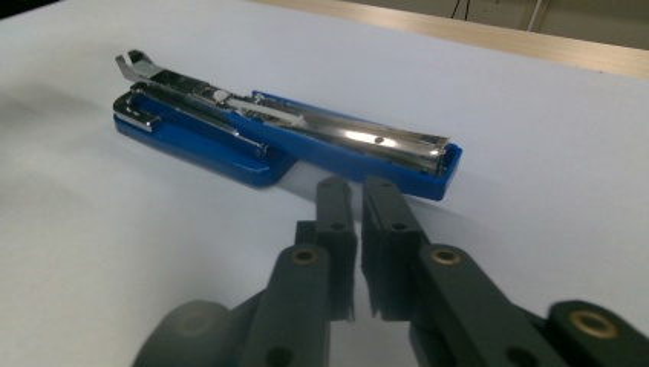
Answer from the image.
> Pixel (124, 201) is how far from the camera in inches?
7.0 inches
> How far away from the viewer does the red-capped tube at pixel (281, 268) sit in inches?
Not visible
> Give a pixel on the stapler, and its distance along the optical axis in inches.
(286, 138), 6.2 inches
